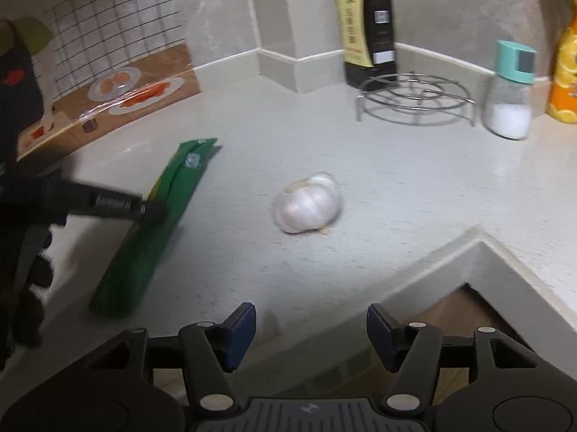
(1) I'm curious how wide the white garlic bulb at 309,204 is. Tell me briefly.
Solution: Approximately 1.6 inches.
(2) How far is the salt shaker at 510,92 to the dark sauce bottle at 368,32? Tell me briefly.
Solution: roughly 8.8 inches
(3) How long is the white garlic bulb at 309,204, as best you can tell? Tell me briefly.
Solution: Around 2.2 inches, longest side.
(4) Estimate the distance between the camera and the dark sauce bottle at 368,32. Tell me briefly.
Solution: 15.5 inches, roughly.
